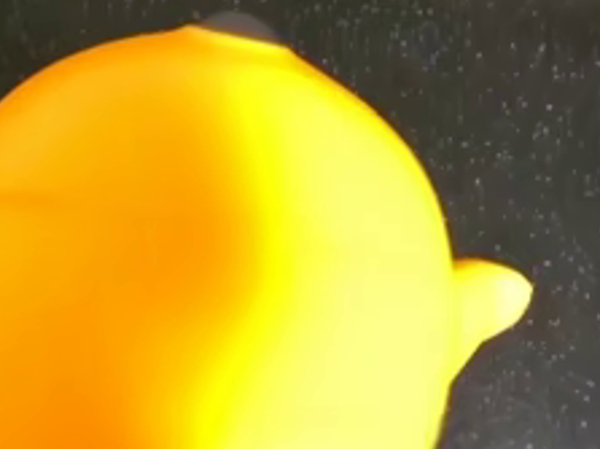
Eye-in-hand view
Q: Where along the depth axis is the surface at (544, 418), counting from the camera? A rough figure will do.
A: The surface at (544, 418) lies at roughly 20 centimeters from the camera.
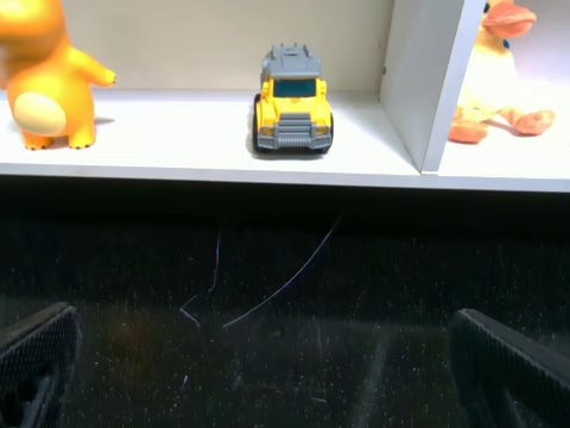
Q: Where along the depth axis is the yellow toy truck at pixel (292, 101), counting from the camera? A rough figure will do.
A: The yellow toy truck at pixel (292, 101) lies at roughly 29 centimeters from the camera.
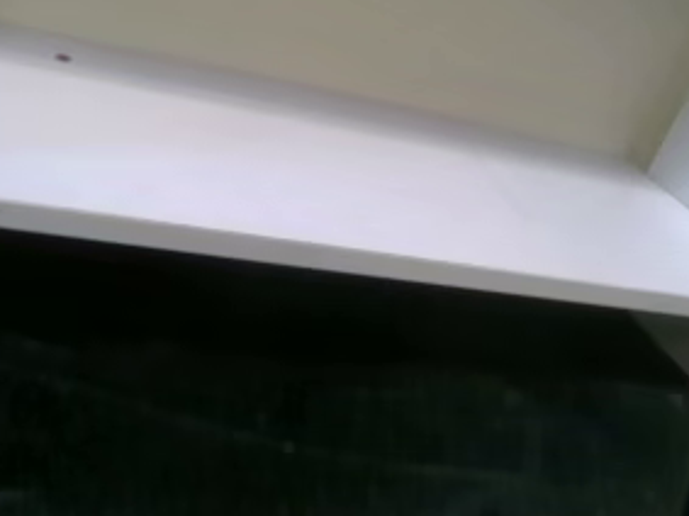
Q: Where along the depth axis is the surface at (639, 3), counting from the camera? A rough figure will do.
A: The surface at (639, 3) lies at roughly 55 centimeters from the camera.
